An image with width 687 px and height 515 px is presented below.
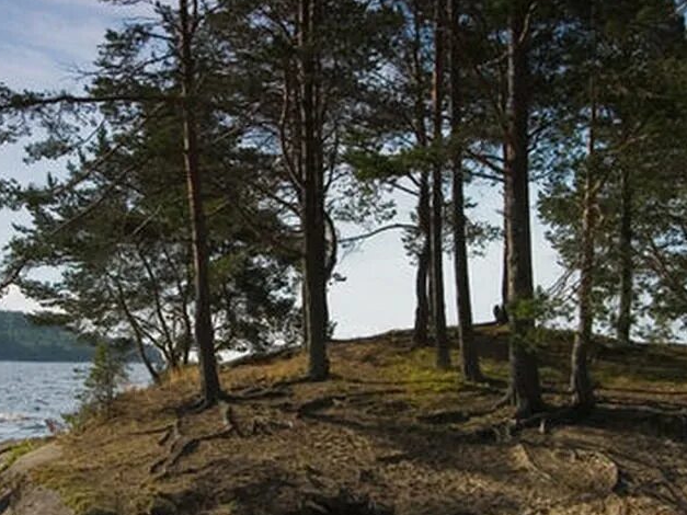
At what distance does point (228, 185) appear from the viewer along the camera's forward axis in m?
27.1

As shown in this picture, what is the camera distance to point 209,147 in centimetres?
2641

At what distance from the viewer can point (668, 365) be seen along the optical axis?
1069 inches

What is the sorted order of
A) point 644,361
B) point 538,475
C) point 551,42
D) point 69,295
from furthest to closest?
point 69,295
point 644,361
point 551,42
point 538,475

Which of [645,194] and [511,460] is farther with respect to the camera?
[645,194]

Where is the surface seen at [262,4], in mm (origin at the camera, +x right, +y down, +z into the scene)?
(-1926, -5802, 24728)

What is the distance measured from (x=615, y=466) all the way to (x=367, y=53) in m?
11.0

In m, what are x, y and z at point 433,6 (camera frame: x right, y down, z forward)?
(1.97, -5.78, 25.42)

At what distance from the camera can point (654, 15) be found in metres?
19.5

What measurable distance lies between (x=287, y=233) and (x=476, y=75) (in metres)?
10.2

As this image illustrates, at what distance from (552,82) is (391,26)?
11.7ft

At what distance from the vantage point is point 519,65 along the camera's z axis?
2034cm

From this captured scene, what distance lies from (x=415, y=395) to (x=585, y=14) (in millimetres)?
8439

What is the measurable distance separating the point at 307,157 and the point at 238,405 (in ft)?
20.3

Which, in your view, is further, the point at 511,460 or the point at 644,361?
the point at 644,361

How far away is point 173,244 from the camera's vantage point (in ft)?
118

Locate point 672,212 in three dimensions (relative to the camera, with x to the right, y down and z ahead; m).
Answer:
(8.98, -1.21, 31.33)

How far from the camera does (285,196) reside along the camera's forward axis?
28.7 m

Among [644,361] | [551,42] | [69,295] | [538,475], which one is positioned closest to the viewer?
[538,475]

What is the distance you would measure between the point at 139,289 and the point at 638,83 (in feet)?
74.4

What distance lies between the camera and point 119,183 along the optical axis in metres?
23.5

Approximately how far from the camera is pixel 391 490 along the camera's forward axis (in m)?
18.6

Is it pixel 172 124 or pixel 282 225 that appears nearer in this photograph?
pixel 172 124
